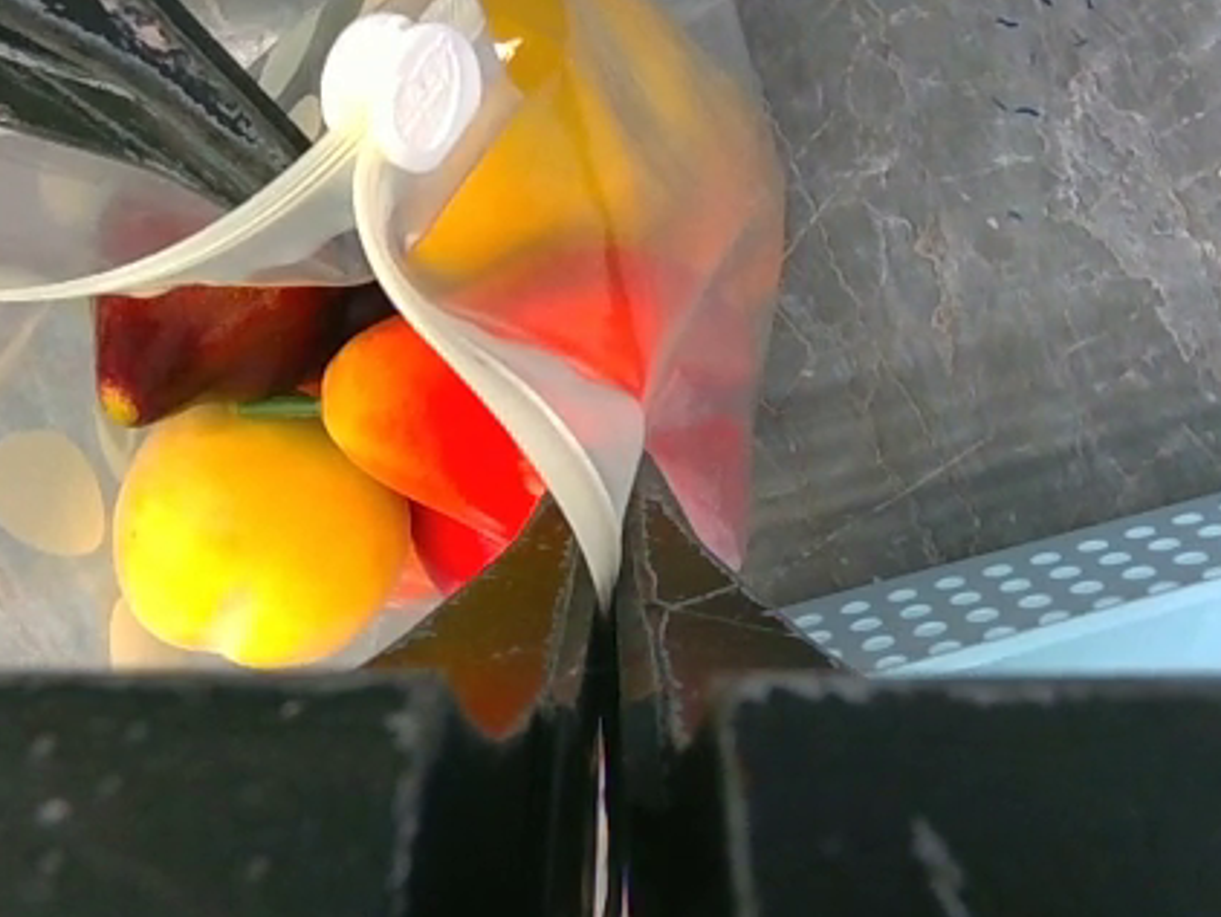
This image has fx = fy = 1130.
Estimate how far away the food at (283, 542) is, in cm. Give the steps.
Actual size ≈ 5.5 cm
Edge pixels: (117, 517), (403, 561)
Size in pixels = √((403 - 117)² + (561 - 517)²) = 289 px
Depth = focal length · actual size / size in pixels = 1130 · 5.5 / 289 = 21.5 cm
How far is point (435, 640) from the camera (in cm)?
8.5
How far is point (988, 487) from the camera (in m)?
0.360
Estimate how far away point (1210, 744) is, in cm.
3.3
